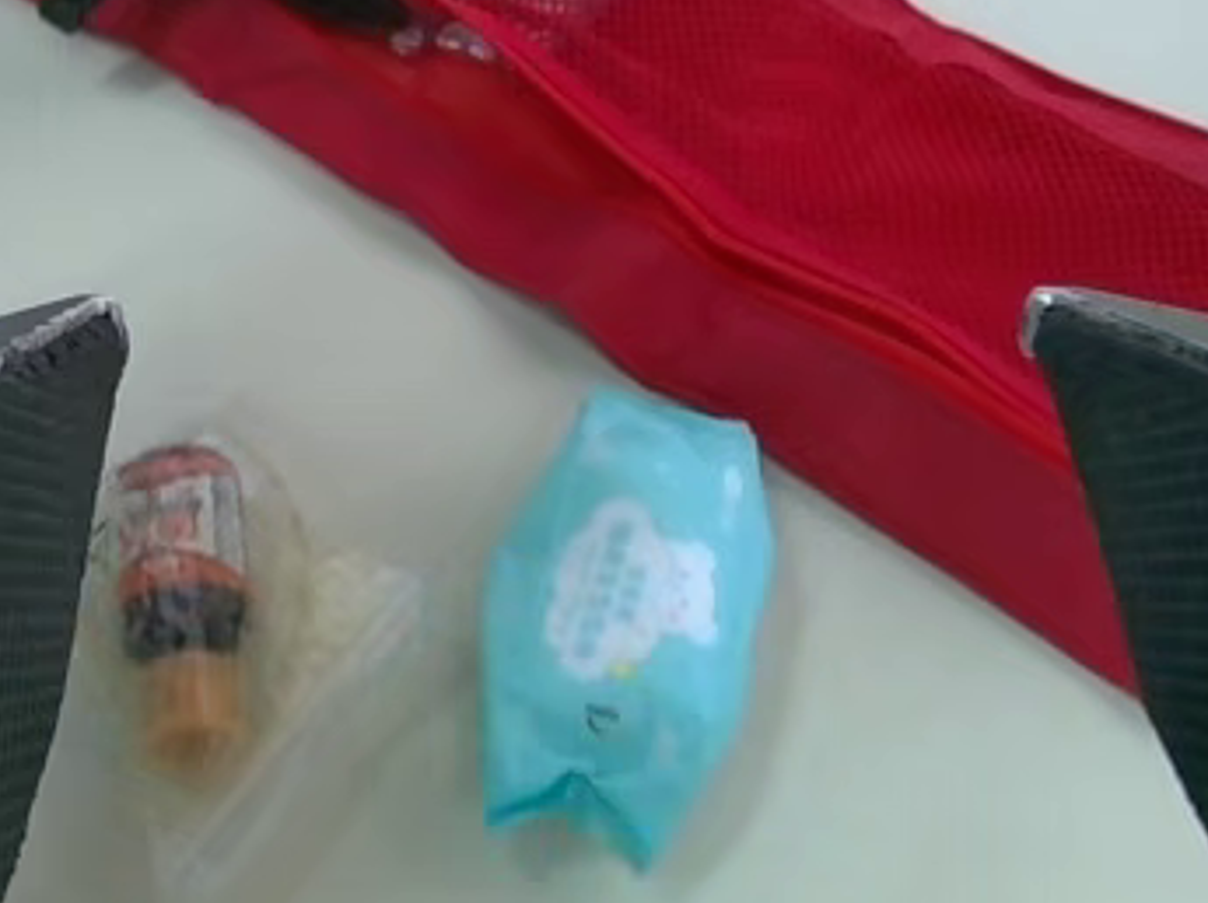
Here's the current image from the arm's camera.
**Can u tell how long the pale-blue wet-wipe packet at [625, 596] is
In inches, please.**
3.5 inches

